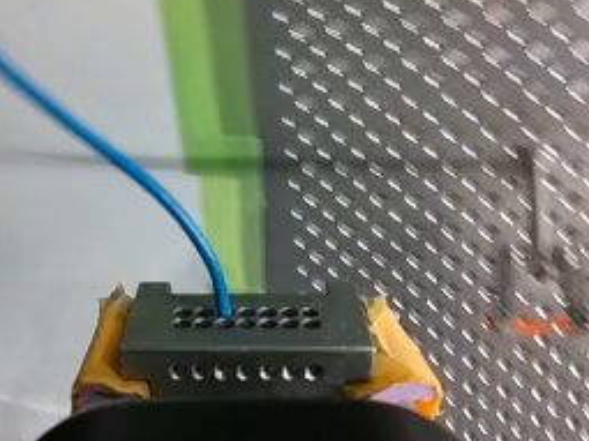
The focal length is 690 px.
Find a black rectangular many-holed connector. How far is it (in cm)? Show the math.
Position in the image: (292, 349)
Opposite edges: (123, 340), (370, 340)
Apparent span = 370 − 123 = 247 px
Actual span ≈ 4.1 cm
Depth = focal length × actual span / apparent span = 690 × 4.1 / 247 = 11.5 cm
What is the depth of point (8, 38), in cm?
45.2
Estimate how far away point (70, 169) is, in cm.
48.0
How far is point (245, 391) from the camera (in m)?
0.12
